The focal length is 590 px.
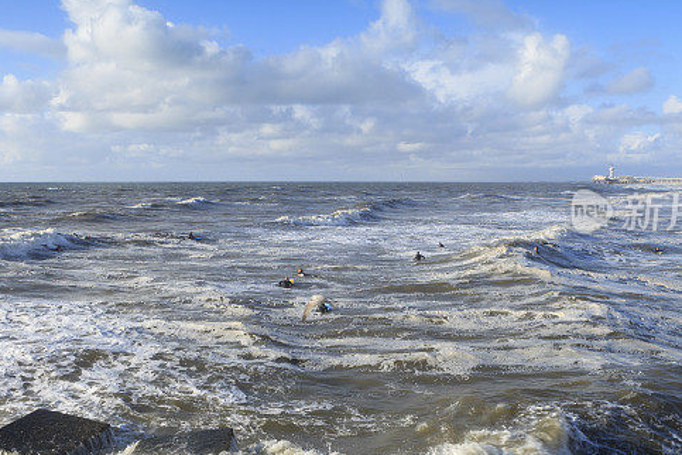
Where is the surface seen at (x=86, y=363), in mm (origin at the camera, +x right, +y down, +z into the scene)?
(-3767, 2020, 8680)

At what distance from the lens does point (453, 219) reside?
41.8 metres

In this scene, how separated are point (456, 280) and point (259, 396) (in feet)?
31.4

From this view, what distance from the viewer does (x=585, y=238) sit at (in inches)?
1116

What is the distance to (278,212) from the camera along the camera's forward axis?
161ft

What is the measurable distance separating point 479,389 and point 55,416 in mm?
4970

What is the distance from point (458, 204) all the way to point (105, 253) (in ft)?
157

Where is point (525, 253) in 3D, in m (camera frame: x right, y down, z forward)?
(6.05, 0.86, 19.69)

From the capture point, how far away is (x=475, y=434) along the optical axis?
6095 mm

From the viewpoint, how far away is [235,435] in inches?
242

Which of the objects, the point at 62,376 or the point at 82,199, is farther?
the point at 82,199

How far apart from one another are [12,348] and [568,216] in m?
43.2

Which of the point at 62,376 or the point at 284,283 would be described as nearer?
the point at 62,376

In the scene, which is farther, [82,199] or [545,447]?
[82,199]

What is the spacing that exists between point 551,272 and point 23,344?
13496mm

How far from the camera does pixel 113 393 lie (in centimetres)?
750

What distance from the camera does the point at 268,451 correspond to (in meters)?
5.71

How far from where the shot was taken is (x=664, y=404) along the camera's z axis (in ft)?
22.9

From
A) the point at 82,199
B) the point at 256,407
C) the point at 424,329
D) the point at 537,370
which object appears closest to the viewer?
the point at 256,407

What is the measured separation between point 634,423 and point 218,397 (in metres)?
4.75

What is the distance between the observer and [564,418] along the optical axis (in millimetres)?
6324

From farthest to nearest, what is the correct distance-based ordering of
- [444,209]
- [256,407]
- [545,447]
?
[444,209] > [256,407] > [545,447]

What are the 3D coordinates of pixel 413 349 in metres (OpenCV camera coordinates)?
(1.15, 1.96, 9.60)
